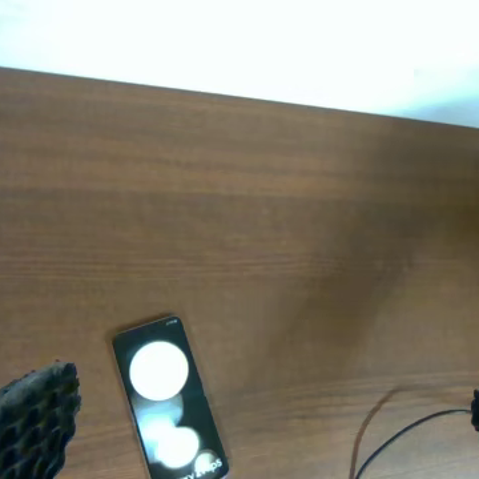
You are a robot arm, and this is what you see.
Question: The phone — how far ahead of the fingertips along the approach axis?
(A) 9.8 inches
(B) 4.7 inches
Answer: A

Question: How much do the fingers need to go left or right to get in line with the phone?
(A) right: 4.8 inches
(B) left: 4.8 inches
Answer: B

